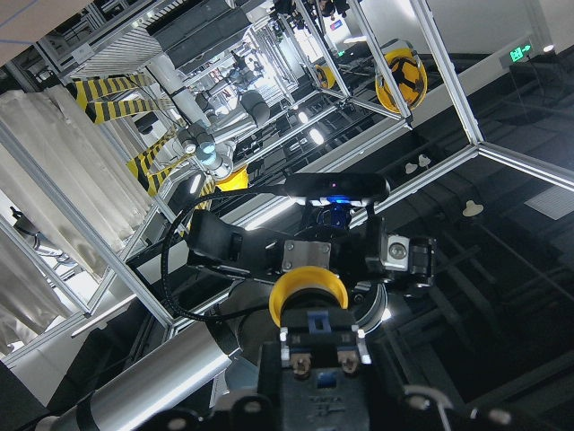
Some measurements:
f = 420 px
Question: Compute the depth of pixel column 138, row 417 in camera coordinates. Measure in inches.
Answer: Its depth is about 20.4 in.

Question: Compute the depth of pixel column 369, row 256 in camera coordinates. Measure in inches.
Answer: Its depth is about 9.3 in.

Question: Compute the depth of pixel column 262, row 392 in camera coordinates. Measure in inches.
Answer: Its depth is about 4.8 in.

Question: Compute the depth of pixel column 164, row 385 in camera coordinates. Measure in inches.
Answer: Its depth is about 20.4 in.

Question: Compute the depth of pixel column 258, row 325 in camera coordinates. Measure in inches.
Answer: Its depth is about 18.0 in.

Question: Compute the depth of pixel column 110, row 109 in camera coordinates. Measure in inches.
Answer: Its depth is about 77.5 in.

